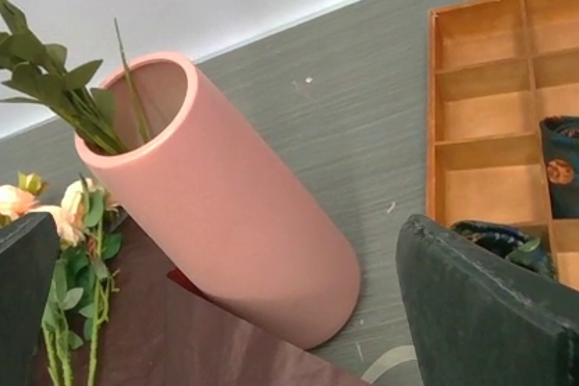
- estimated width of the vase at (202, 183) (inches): 4.0
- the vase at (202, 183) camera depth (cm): 35.6
